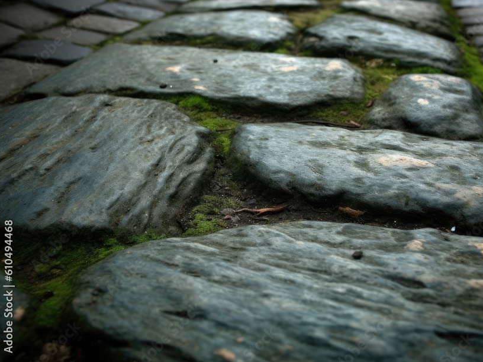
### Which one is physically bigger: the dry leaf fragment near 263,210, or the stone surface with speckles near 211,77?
The stone surface with speckles.

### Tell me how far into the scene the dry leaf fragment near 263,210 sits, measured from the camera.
Approx. 51.7 cm.

